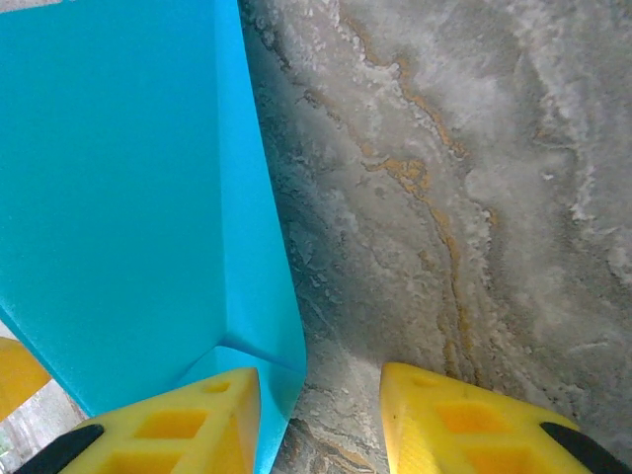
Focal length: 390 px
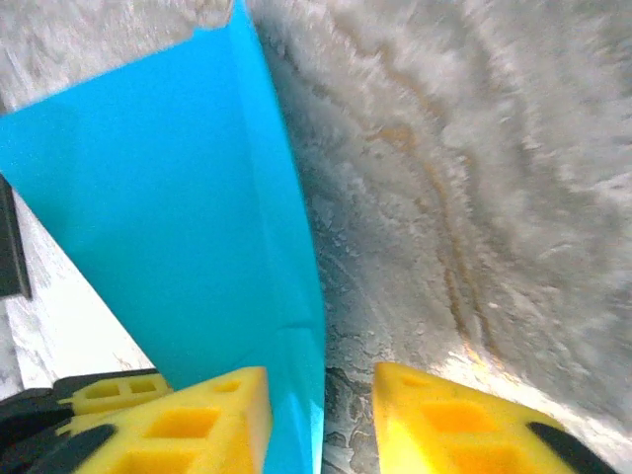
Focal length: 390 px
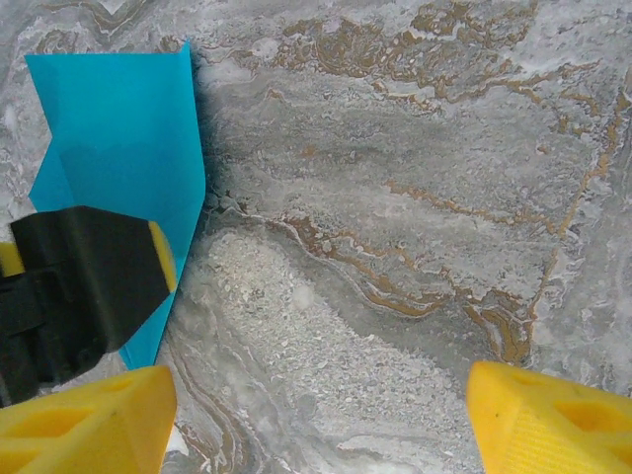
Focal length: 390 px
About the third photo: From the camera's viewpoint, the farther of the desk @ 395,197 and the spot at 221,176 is the spot at 221,176.
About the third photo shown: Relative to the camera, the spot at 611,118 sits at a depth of 144 millimetres.
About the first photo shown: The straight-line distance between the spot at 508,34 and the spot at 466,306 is 51 millimetres.
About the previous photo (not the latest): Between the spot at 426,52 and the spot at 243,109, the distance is 57 millimetres.
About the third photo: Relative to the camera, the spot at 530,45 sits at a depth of 156 millimetres.
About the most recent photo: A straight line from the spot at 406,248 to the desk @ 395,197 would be 24 millimetres long.
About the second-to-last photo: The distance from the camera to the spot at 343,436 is 140 millimetres.
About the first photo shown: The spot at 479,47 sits 69 millimetres from the camera.
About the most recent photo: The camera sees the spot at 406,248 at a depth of 175 millimetres.
